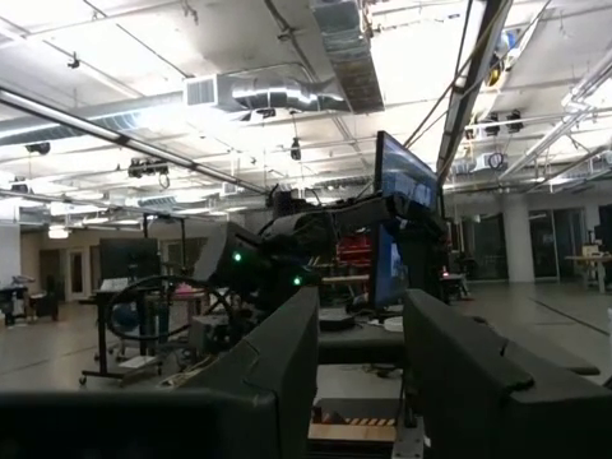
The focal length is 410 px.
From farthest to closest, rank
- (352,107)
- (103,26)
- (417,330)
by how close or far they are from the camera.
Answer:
(352,107), (103,26), (417,330)

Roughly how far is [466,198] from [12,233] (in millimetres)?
5796

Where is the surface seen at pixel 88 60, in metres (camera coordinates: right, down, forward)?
(-1.815, -1.414, 3.529)

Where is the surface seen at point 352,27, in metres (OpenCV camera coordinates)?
(0.316, -1.361, 2.771)

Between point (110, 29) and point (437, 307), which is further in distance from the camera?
point (110, 29)

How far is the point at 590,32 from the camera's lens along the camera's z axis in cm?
331.5

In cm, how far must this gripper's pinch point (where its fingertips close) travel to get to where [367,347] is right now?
92.2

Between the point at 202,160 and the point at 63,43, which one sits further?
the point at 202,160

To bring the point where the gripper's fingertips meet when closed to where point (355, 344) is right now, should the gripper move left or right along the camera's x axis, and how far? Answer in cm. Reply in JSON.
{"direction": "right", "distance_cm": 10.5}

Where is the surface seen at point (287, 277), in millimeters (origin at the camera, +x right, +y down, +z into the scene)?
(-21, 56, 488)

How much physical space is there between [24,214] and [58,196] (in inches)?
19.81

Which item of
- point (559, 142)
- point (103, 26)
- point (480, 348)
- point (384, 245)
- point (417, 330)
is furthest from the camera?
point (559, 142)

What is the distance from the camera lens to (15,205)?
17.479ft

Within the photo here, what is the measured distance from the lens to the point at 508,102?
14.936 ft

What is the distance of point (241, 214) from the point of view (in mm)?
5681

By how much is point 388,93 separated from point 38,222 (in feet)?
15.154

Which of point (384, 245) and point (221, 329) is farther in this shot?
point (384, 245)

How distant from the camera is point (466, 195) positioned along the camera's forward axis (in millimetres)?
5323

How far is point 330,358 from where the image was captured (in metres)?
1.015

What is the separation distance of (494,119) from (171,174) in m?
4.143

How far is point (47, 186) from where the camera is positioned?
17.943 ft

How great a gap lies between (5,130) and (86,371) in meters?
2.475

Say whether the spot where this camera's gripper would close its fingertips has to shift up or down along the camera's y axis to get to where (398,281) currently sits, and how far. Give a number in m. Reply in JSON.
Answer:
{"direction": "down", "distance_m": 0.109}

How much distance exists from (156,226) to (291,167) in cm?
193.6

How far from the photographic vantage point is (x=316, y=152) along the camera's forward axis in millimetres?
5424

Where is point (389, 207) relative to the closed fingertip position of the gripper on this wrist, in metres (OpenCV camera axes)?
(0.103, -0.052, 0.471)

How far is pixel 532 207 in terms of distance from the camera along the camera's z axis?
5.156m
